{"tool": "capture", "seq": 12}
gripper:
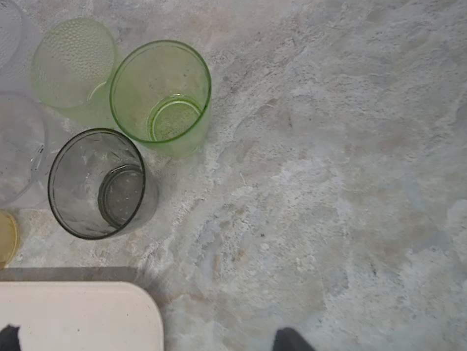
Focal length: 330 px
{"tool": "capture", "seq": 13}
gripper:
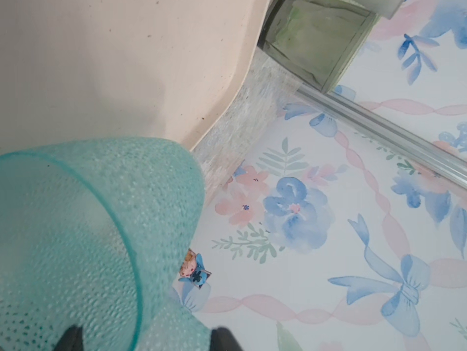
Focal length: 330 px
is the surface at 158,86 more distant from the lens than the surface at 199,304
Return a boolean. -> false
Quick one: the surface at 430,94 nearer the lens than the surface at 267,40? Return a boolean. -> false
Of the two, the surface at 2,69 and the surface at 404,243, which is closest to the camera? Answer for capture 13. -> surface at 2,69
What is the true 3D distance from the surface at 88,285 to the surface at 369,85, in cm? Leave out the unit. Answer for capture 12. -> 28.2
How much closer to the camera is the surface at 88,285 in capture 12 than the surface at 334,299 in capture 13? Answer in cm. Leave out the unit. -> 41.3
